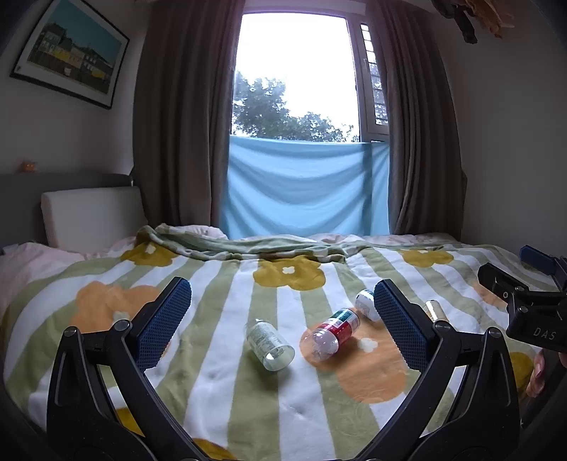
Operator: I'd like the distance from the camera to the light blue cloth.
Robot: 1.30 m
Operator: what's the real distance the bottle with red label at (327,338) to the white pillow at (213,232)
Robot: 0.72 m
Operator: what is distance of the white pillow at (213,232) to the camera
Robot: 0.93 m
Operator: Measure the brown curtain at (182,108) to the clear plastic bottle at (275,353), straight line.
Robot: 1.18 m
